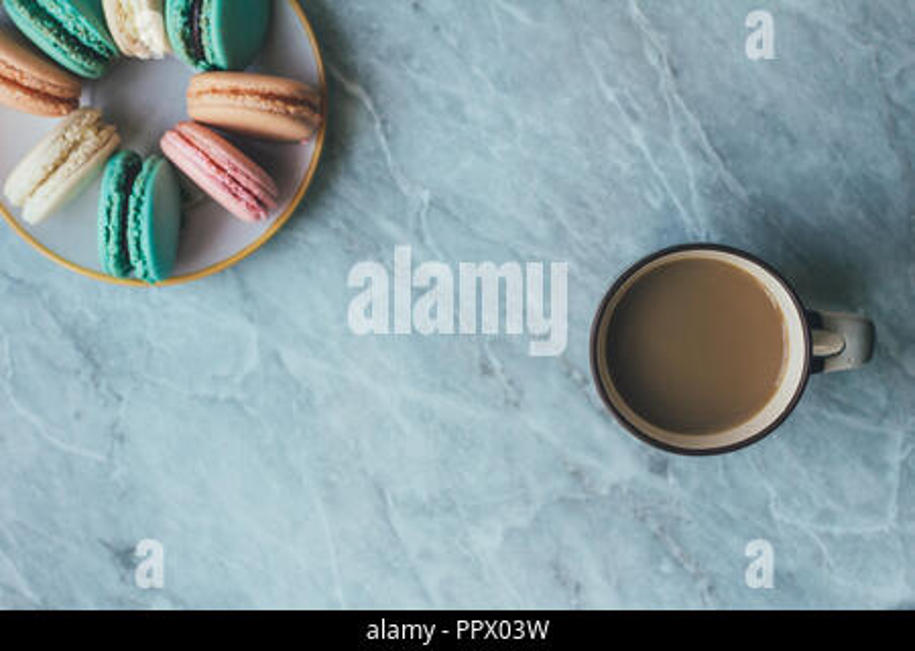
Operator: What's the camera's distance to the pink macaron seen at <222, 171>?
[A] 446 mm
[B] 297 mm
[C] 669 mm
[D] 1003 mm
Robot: [A] 446 mm
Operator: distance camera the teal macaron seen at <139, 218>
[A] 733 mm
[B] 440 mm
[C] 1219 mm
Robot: [B] 440 mm
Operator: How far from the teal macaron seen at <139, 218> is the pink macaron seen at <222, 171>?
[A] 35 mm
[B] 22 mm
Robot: [A] 35 mm
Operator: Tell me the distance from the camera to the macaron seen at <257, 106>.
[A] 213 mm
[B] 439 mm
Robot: [B] 439 mm
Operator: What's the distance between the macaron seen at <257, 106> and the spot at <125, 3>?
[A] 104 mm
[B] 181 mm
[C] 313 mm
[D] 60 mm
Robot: [D] 60 mm
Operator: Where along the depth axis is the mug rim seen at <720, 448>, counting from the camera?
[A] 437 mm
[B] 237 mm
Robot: [A] 437 mm
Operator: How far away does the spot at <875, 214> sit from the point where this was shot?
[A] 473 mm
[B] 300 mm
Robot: [A] 473 mm
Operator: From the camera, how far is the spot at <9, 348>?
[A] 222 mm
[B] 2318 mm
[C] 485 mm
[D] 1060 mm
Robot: [C] 485 mm
